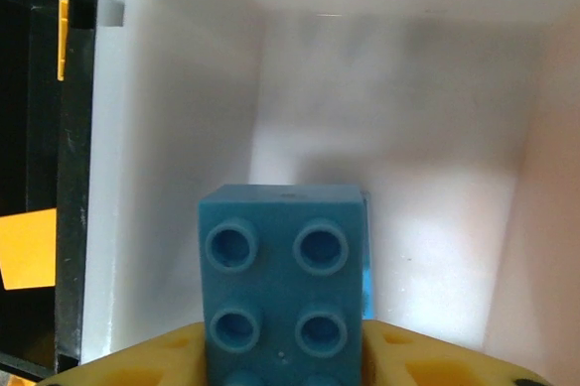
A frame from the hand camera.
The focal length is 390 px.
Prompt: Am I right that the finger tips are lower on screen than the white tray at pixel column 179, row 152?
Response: yes

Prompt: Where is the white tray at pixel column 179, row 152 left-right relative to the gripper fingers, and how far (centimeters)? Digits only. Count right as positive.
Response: -3.0

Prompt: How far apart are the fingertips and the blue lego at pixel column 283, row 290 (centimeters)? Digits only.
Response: 2.4

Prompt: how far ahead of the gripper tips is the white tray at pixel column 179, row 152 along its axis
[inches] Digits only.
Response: 1.5

